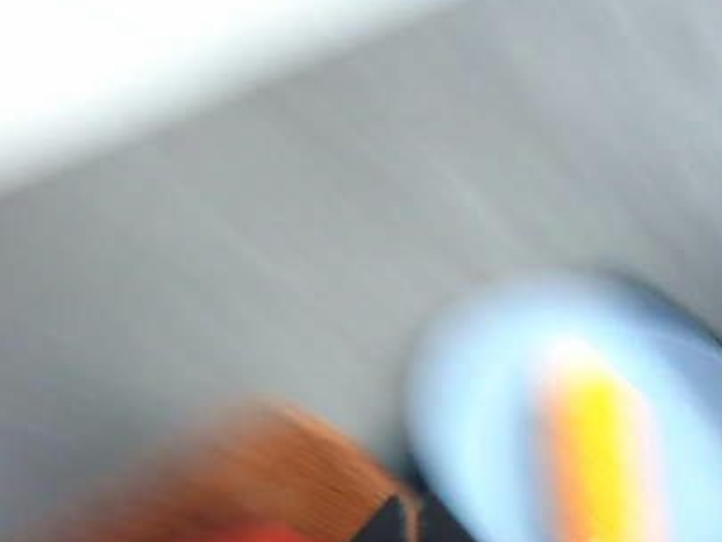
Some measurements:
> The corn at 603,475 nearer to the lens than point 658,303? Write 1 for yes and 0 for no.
1
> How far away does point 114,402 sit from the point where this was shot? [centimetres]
I'd estimate 48.3cm.
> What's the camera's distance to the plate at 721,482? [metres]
Its depth is about 0.440m.
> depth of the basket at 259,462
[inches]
I'd estimate 16.4in.
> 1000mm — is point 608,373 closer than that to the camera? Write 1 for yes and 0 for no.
1
